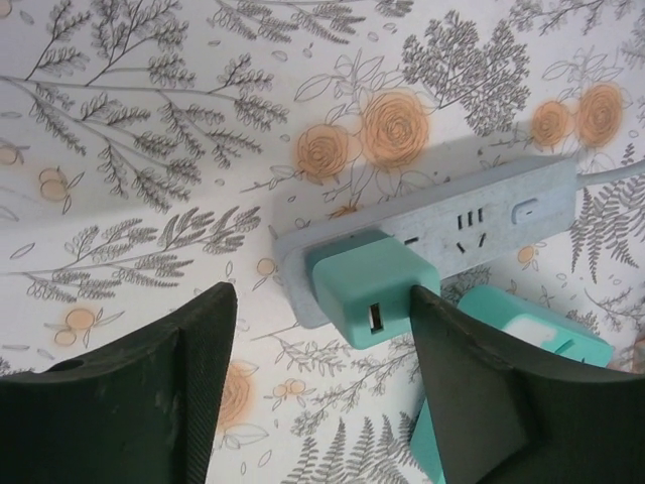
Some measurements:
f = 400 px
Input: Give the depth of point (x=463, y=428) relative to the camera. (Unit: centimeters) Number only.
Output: 9.1
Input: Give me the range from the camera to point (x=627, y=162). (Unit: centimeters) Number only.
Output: 27.0
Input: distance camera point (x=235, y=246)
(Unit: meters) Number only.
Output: 0.198
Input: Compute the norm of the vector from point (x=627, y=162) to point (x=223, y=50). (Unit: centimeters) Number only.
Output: 27.5
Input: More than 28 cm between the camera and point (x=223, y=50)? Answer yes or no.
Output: no
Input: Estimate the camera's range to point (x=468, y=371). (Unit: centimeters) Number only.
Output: 8.7
